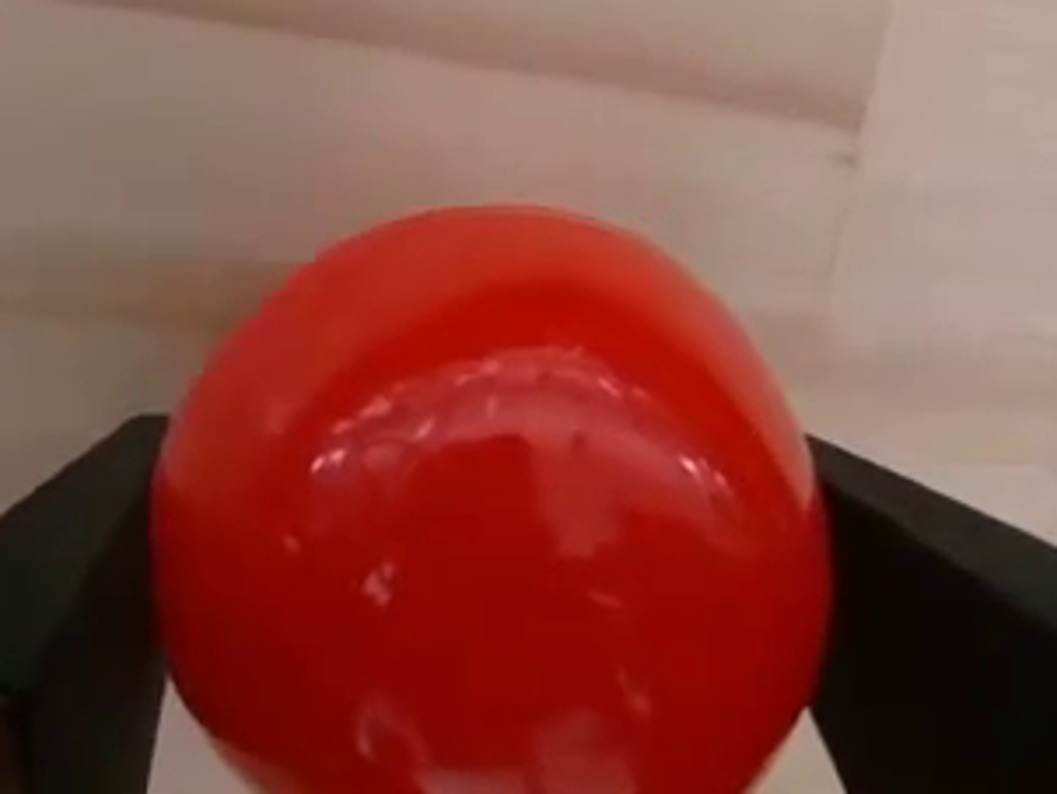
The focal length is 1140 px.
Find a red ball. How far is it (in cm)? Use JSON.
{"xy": [491, 550], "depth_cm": 7.8}
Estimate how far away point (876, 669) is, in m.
0.089
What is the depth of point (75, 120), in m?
0.112
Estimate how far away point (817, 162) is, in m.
0.124
